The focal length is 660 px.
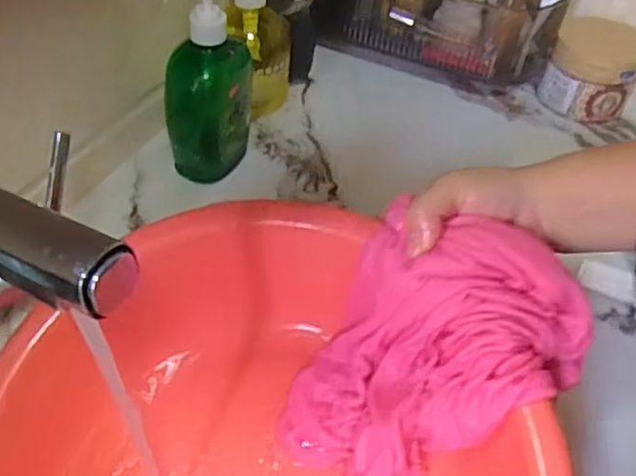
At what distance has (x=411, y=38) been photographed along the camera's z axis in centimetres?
74.3

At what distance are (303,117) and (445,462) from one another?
0.400 m

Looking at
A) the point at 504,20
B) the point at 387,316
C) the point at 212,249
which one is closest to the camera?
the point at 387,316

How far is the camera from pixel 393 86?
0.784 meters

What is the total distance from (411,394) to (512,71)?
0.412 meters

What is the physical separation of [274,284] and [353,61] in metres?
0.403

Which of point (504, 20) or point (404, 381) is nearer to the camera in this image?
point (404, 381)

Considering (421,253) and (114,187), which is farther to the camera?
(114,187)

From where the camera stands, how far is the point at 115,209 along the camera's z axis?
1.892 feet

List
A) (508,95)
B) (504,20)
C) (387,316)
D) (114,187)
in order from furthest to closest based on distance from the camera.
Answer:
(508,95), (504,20), (114,187), (387,316)

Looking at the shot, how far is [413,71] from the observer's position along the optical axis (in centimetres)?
78.7

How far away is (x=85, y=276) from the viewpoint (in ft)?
0.816

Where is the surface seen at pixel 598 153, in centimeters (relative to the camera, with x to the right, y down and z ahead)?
(17.4, -5.3, 41.9)

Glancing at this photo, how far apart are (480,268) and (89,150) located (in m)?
0.368

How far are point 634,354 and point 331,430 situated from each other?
0.247 m

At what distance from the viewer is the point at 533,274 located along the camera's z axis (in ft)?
1.312

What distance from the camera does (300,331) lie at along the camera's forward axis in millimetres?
520

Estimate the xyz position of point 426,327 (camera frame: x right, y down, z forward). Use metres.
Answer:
(0.068, 0.056, 0.421)

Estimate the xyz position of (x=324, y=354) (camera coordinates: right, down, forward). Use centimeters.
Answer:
(0.5, 8.6, 49.2)

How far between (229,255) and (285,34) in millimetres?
316

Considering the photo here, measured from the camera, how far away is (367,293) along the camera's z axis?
45.3cm

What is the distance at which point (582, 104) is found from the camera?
0.725 metres

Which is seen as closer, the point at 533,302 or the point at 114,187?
the point at 533,302
